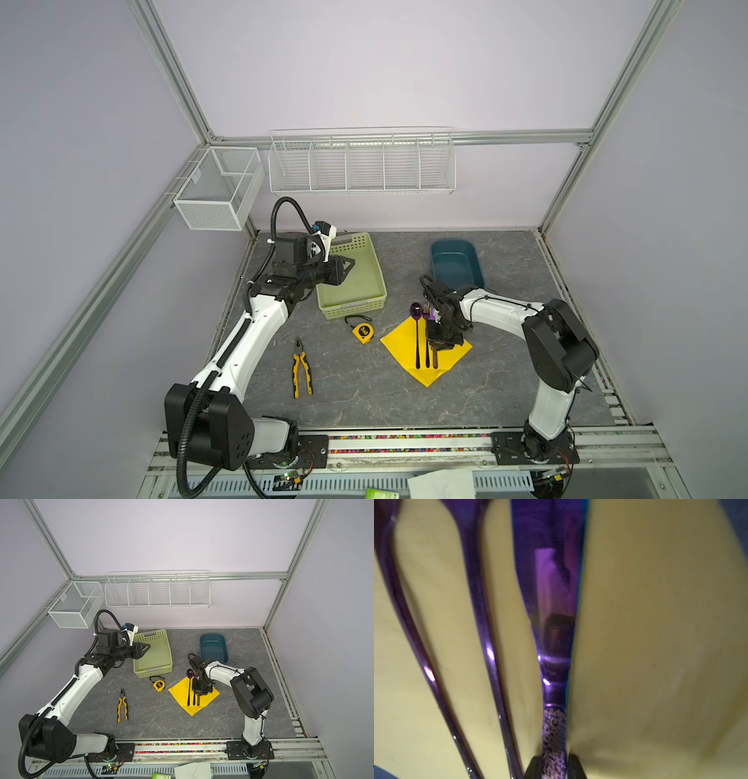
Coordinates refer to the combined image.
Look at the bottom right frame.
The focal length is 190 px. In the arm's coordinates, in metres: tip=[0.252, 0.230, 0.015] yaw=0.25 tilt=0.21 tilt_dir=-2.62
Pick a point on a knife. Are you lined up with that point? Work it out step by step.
Knife: pixel (551, 585)
Where the gripper would land: (551, 766)
Error right in the image: about 0.000 m
Error up in the image: about 0.081 m
Image right, in the arm's axes = (cos(yaw), sin(yaw)) = (cos(0.25), sin(0.25)) = (0.969, 0.247)
Image up, in the arm's axes = (-sin(yaw), cos(yaw)) = (-0.247, 0.969)
Move = error right * image right + error up * image up = 0.000 * (0.969, 0.247) + 0.081 * (-0.247, 0.969) = (-0.020, 0.078) m
Goal = tip + move = (0.252, 0.230) + (-0.020, 0.078) = (0.232, 0.308) m
Length of the move = sqrt((-0.020)^2 + 0.078^2) = 0.081 m
Lined up (within 0.02 m)? 0.081 >= 0.02, so no
